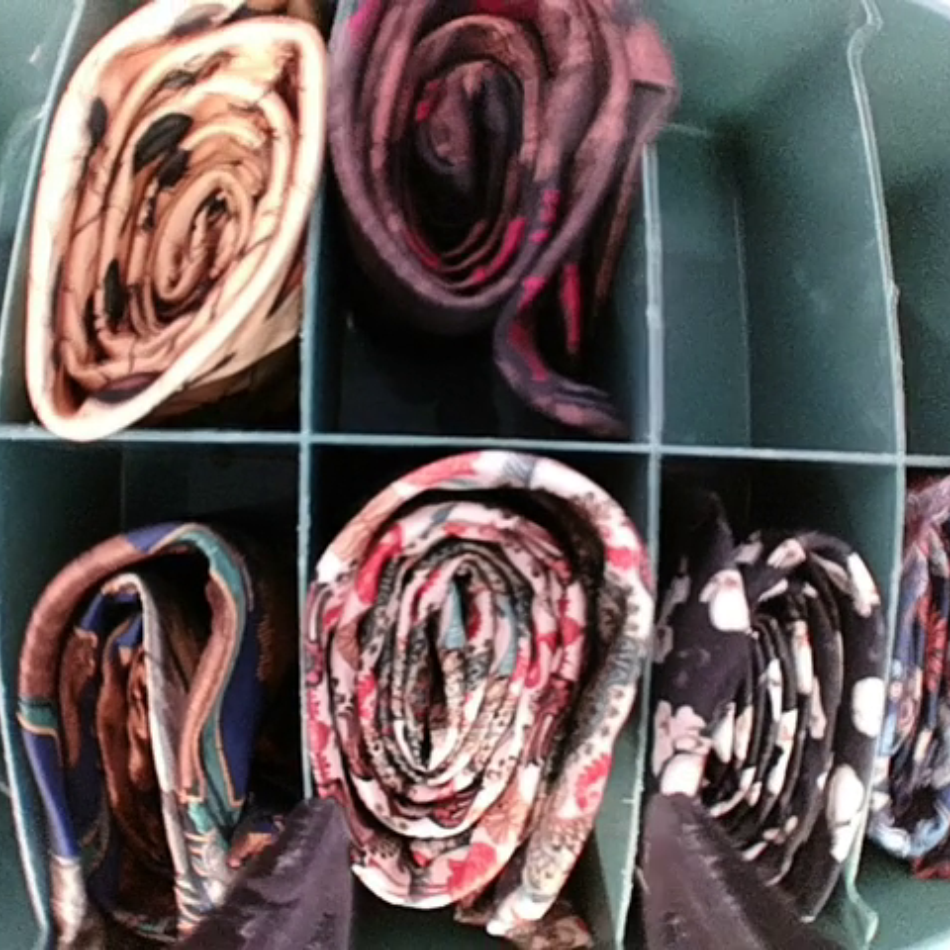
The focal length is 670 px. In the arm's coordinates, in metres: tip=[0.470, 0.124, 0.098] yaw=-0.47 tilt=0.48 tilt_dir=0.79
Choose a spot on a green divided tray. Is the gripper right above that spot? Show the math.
Green divided tray: at (854, 311)
Going straight down, the gripper lands at: (477, 779)
Error right in the picture ~ 0.092 m
Error up in the picture ~ 0.093 m
Picture right, in the arm's axes = (cos(yaw), sin(yaw)) = (cos(-0.47), sin(-0.47)) = (0.892, -0.453)
Picture up, in the arm's axes = (-sin(yaw), cos(yaw)) = (0.453, 0.892)
Move = error right * picture right + error up * picture up = 0.092 * (0.892, -0.453) + 0.093 * (0.453, 0.892) = (0.124, 0.041) m
Target = tip + move = (0.470, 0.124) + (0.124, 0.041) = (0.594, 0.165) m
Length of the move = sqrt(0.124**2 + 0.041**2) = 0.131 m
Lined up (within 0.02 m)? 0.131 >= 0.02, so no
